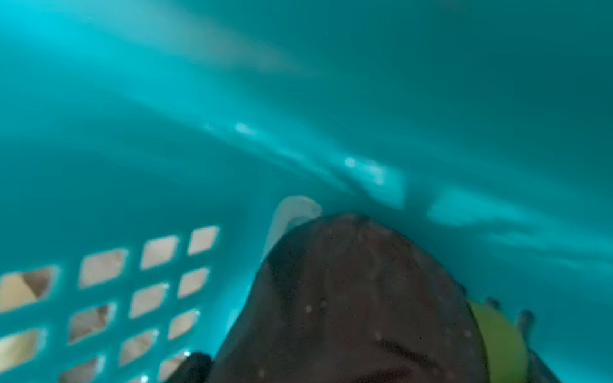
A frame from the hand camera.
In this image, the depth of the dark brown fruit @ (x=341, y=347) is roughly 8 cm.
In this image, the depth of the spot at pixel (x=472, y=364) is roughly 8 cm.
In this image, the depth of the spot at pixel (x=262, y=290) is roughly 9 cm.
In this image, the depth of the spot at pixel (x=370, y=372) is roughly 8 cm.
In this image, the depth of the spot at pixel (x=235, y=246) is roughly 13 cm.
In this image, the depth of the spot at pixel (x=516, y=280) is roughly 11 cm.
